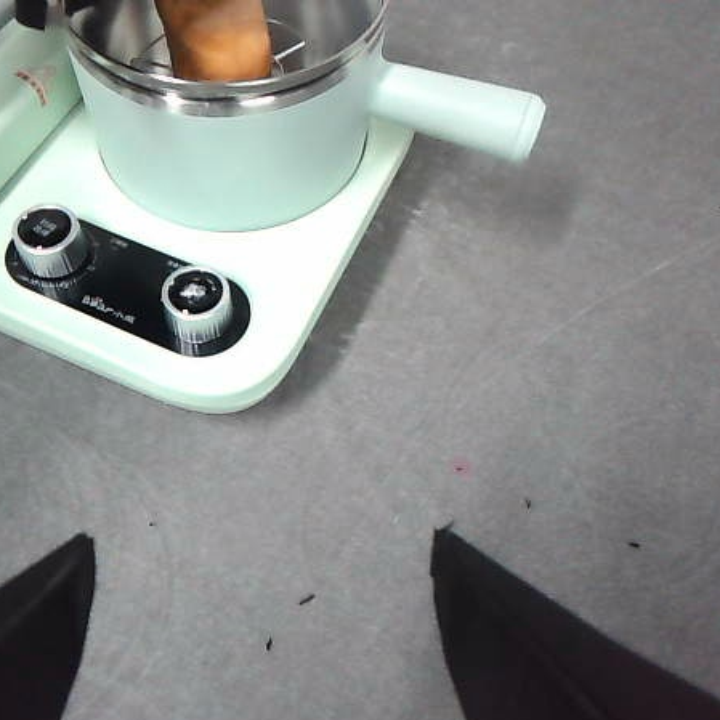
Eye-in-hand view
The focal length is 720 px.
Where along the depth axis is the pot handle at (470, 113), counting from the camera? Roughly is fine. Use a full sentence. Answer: From the viewpoint of this photo, the pot handle at (470, 113) is 341 millimetres away.
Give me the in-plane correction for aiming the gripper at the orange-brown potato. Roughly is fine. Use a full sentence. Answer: To line the gripper up with the orange-brown potato, it should move 20 millimetres to the left and 99 millimetres up.
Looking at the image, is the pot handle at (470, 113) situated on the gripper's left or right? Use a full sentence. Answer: The pot handle at (470, 113) is positioned to the gripper's right.
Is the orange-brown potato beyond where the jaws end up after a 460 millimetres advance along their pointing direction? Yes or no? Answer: no
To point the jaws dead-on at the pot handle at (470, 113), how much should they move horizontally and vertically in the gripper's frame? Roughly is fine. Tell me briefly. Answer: You'd move 98 millimetres to the right and 67 millimetres up.
